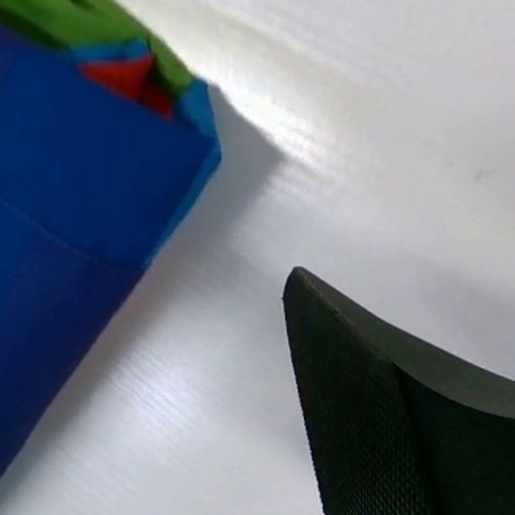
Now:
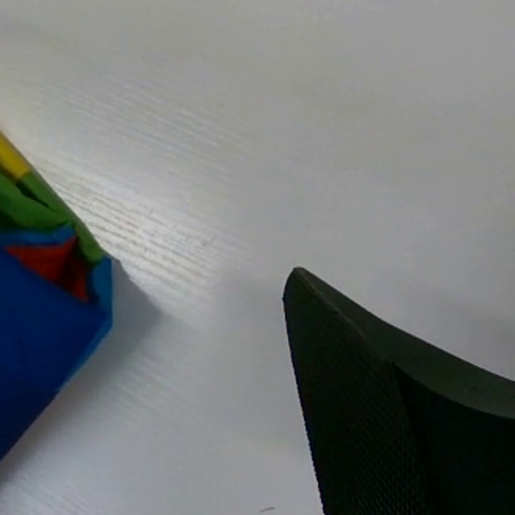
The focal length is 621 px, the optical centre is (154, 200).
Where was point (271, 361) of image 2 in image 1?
out of view
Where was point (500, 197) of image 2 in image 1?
out of view
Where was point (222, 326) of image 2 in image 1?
[494, 306]
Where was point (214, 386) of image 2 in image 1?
hidden
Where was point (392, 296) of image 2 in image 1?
out of view
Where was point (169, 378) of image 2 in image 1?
hidden
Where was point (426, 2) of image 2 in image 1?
out of view
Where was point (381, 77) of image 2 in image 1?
out of view
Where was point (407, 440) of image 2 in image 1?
on the gripper
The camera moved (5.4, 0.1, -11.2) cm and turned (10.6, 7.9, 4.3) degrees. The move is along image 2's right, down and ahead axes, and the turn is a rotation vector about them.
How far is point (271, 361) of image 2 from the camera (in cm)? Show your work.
Match in image 1: out of view, so can't triangulate
Estimated depth ~ 31.8 cm
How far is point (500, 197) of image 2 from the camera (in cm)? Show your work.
Match in image 1: out of view, so can't triangulate
Estimated depth ~ 30.1 cm
